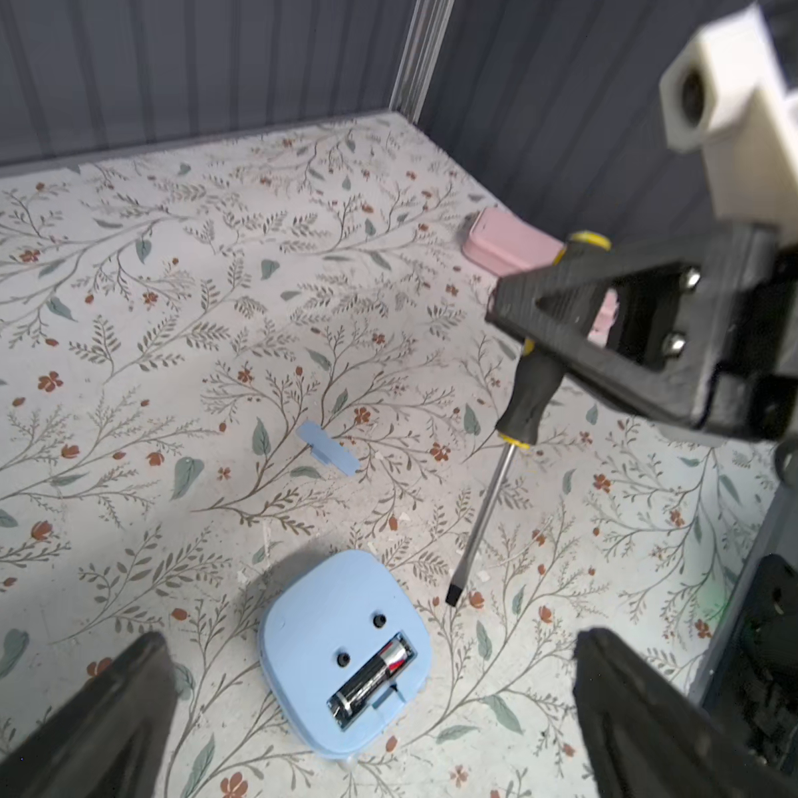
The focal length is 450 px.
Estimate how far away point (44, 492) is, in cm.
29.5
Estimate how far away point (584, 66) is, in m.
0.550
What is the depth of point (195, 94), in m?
0.538
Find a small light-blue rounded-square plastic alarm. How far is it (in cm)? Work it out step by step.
Position in the image: (325, 608)
Endpoints: (280, 703), (410, 602)
Size in pixels = √((410 − 280)² + (703 − 602)²) = 165 px
Physical size ≈ 8.9 cm
Distance = focal length × physical size ÷ size in pixels = 450 × 8.9 ÷ 165 = 24.3 cm
